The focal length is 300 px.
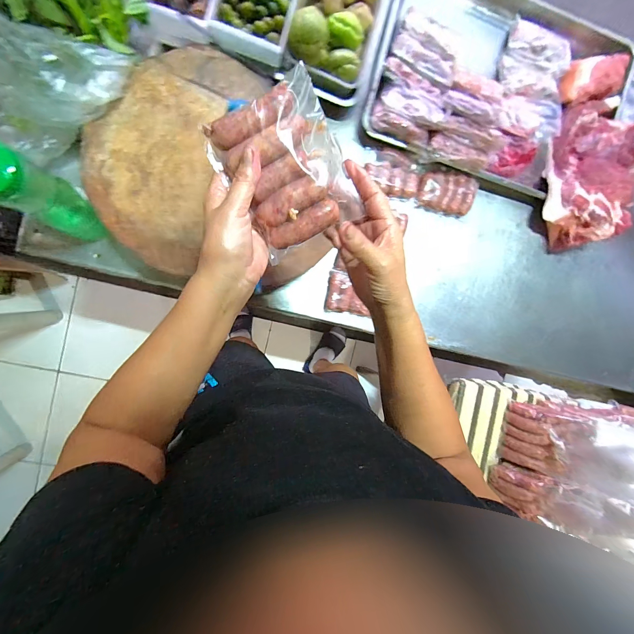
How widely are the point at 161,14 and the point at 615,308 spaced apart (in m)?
1.179

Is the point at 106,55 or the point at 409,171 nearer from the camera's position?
the point at 106,55

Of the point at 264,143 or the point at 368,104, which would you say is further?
the point at 368,104

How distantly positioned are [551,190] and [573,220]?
8.5cm

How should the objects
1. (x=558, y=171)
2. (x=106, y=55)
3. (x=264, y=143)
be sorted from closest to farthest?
(x=264, y=143) → (x=106, y=55) → (x=558, y=171)

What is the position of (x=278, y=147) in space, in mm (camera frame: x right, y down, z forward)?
(-35, -157, 278)

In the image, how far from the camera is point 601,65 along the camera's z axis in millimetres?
639

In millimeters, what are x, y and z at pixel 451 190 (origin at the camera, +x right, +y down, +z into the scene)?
(306, -287, 678)

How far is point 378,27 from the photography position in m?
0.598

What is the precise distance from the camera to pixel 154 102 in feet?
1.703

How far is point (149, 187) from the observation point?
0.523 meters

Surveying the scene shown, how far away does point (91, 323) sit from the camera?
1.246 metres

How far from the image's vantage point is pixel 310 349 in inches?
52.16

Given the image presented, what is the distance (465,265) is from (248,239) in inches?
24.38

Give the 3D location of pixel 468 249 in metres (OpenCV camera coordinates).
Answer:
(0.366, -0.163, 0.722)

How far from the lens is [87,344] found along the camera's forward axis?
4.120 ft

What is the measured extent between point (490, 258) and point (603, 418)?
411 millimetres

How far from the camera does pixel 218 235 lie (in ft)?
0.869

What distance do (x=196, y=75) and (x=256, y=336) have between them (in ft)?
3.017

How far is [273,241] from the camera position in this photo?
1.027 feet

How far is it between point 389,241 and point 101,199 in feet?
1.629

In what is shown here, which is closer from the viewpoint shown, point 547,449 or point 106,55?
point 106,55

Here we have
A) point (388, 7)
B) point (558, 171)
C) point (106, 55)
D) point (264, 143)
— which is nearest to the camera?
point (264, 143)
